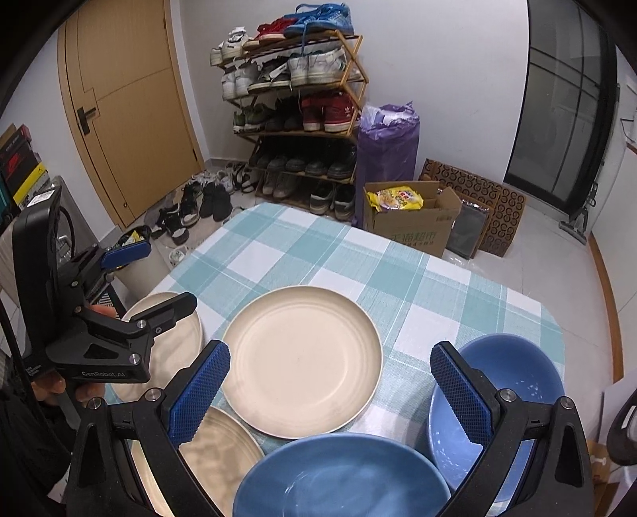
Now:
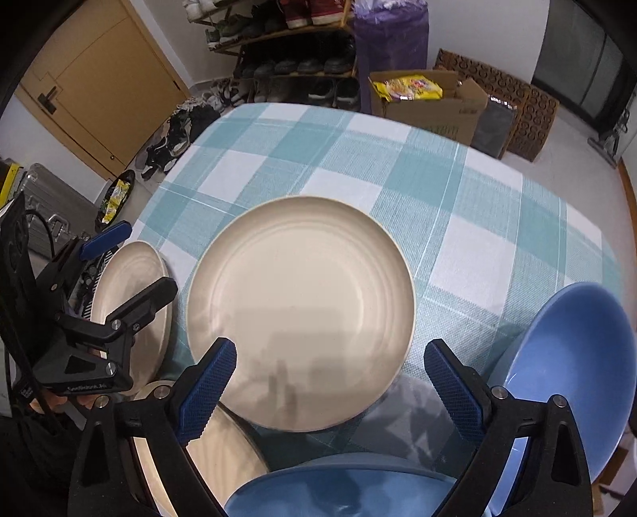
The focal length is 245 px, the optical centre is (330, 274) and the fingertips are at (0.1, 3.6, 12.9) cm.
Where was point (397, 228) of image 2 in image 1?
[374, 312]
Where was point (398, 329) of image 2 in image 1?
[370, 378]
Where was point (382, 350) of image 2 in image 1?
[358, 391]
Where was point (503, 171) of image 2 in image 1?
[456, 271]
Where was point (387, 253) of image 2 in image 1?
[366, 328]
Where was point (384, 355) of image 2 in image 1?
[358, 395]
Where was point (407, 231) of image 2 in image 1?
[380, 315]
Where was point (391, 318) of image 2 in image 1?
[366, 371]
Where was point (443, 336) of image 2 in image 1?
[402, 383]
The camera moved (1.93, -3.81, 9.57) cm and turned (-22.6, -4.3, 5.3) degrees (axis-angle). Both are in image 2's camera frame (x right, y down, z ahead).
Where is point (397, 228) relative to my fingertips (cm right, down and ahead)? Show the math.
Match in image 1: (374, 312)
Lens distortion: too large to triangulate
Depth by eye ≈ 20.7 cm
Right of the camera ≈ 5.9 cm
Down from the camera ≈ -4.1 cm
Offset = (right, down, depth) − fingertips = (5.9, -4.1, 20.7) − (0.1, 3.6, 12.9) = (5.8, -7.7, 7.8) cm
Between the fingers? no
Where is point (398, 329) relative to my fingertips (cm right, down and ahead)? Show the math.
Match in image 1: (370, 378)
Lens distortion: too large to triangulate
Depth by eye ≈ 16.6 cm
Right of the camera ≈ 4.8 cm
Down from the camera ≈ 3.9 cm
Offset = (right, down, depth) − fingertips = (4.8, 3.9, 16.6) − (0.1, 3.6, 12.9) = (4.7, 0.3, 3.7) cm
Between the fingers? no
